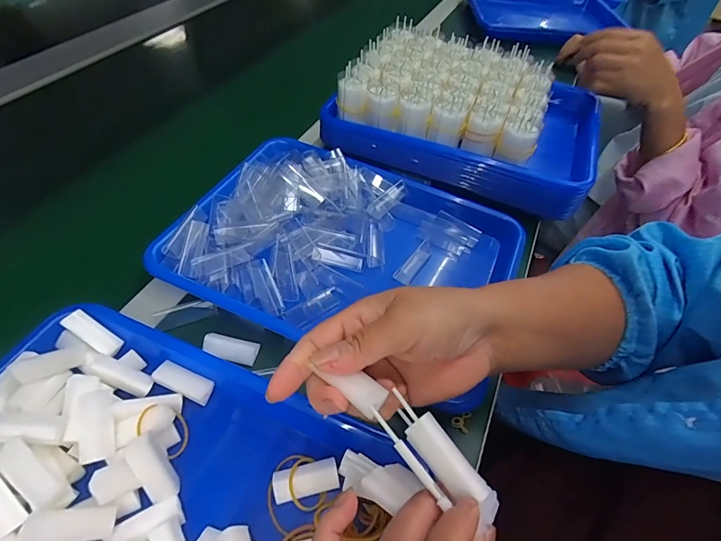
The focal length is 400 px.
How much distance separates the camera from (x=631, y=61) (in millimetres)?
512

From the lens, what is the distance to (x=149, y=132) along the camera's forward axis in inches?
29.46

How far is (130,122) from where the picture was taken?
2.370ft

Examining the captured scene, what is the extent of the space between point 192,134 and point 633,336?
0.808m

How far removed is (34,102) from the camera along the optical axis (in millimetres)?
610

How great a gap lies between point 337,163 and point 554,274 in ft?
0.914

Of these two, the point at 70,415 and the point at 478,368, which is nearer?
the point at 478,368

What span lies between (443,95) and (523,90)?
105mm

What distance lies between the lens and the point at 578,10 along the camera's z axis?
0.971 meters

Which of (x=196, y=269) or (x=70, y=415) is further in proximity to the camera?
(x=196, y=269)

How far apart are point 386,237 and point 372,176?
82 millimetres

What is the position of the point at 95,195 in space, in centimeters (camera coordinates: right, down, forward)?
(-45.7, -13.0, 69.1)

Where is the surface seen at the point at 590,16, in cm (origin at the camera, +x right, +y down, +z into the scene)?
(55.5, -61.5, 97.2)

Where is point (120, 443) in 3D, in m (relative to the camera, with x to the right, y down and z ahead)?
(-0.168, 0.121, 0.281)

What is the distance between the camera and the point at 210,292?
14.11 inches

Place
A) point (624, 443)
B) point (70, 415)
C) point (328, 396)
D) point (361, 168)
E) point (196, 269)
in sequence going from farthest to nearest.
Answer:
point (361, 168), point (196, 269), point (70, 415), point (624, 443), point (328, 396)

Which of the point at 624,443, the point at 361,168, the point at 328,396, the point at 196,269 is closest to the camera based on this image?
the point at 328,396

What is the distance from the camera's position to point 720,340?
0.827 ft

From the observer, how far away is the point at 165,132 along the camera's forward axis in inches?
30.39

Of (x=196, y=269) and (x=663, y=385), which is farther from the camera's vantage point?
(x=196, y=269)

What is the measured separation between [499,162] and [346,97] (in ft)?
0.644

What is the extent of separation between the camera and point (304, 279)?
1.310 feet

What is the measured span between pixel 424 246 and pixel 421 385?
219mm
